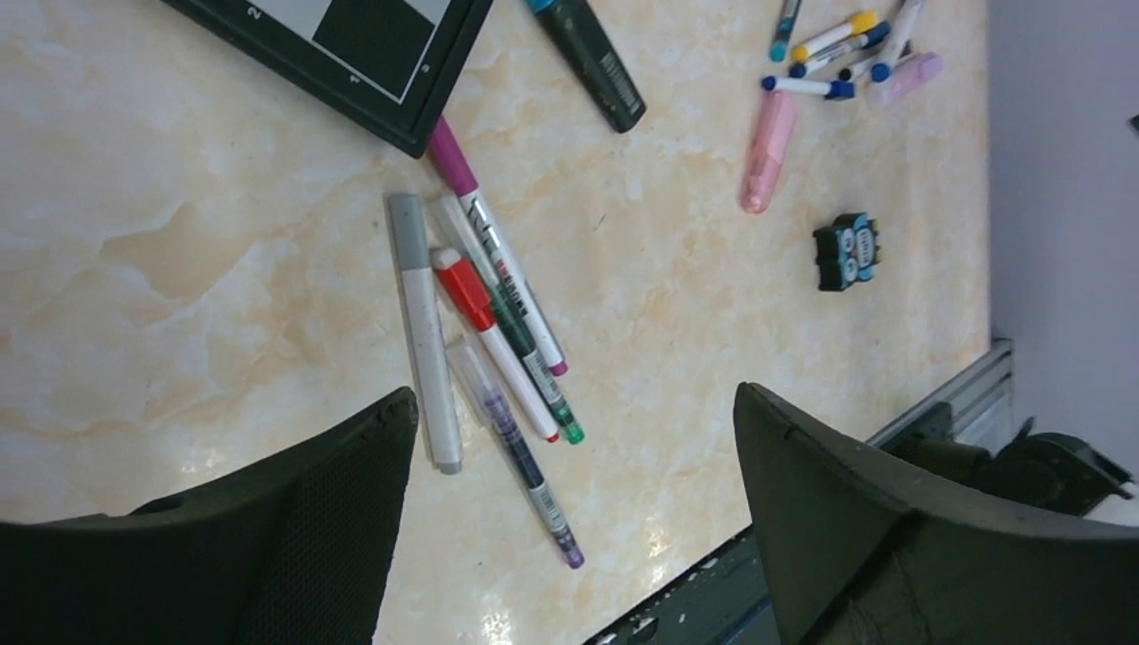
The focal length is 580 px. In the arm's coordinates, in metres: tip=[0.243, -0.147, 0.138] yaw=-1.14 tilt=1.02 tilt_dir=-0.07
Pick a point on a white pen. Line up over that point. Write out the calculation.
White pen: pixel (404, 214)
Where the gripper would land: (400, 362)
Gap right in the picture ≈ -0.002 m
Gap up in the picture ≈ 0.062 m
Picture right, in the arm's axes = (cos(yaw), sin(yaw)) = (cos(-1.14), sin(-1.14)) = (0.418, -0.909)
Picture up, in the arm's axes = (-sin(yaw), cos(yaw)) = (0.909, 0.418)
Move = gap right · picture right + gap up · picture up = -0.002 · (0.418, -0.909) + 0.062 · (0.909, 0.418) = (0.056, 0.028) m
Goal = tip + move = (0.243, -0.147) + (0.056, 0.028) = (0.299, -0.119) m
Distance to move = √(0.056² + 0.028²) = 0.063 m
Lined up before the move (within 0.02 m)? 0.063 ≥ 0.02, so no
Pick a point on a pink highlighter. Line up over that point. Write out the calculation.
Pink highlighter: pixel (781, 110)
Where the gripper would land: (400, 362)
Gap right in the picture ≈ 0.251 m
Gap up in the picture ≈ 0.154 m
Picture right, in the arm's axes = (cos(yaw), sin(yaw)) = (cos(-1.14), sin(-1.14)) = (0.418, -0.909)
Picture up, in the arm's axes = (-sin(yaw), cos(yaw)) = (0.909, 0.418)
Move = gap right · picture right + gap up · picture up = 0.251 · (0.418, -0.909) + 0.154 · (0.909, 0.418) = (0.245, -0.164) m
Goal = tip + move = (0.243, -0.147) + (0.245, -0.164) = (0.488, -0.311) m
Distance to move = √(0.245² + (-0.164)²) = 0.295 m
Lined up before the move (within 0.02 m)? 0.295 ≥ 0.02, so no
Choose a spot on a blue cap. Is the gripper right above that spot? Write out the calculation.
Blue cap: pixel (840, 93)
Where the gripper would land: (400, 362)
Gap right in the picture ≈ 0.326 m
Gap up in the picture ≈ 0.183 m
Picture right, in the arm's axes = (cos(yaw), sin(yaw)) = (cos(-1.14), sin(-1.14)) = (0.418, -0.909)
Picture up, in the arm's axes = (-sin(yaw), cos(yaw)) = (0.909, 0.418)
Move = gap right · picture right + gap up · picture up = 0.326 · (0.418, -0.909) + 0.183 · (0.909, 0.418) = (0.303, -0.220) m
Goal = tip + move = (0.243, -0.147) + (0.303, -0.220) = (0.546, -0.367) m
Distance to move = √(0.303² + (-0.220)²) = 0.374 m
Lined up (within 0.02 m)? 0.374 ≥ 0.02, so no
